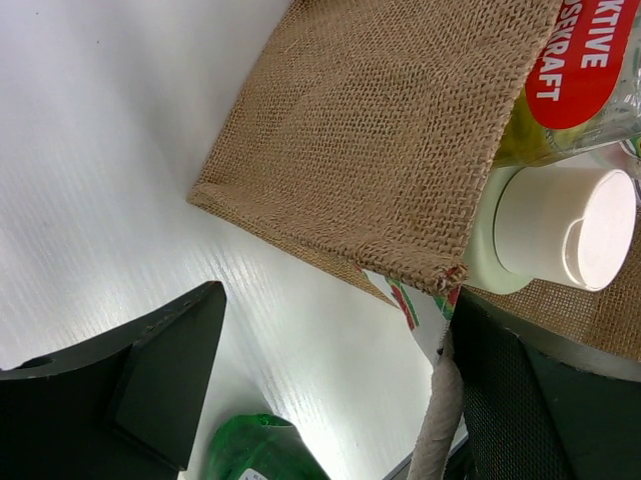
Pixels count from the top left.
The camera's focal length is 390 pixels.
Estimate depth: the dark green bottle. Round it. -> 0.22m
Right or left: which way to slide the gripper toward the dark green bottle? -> left
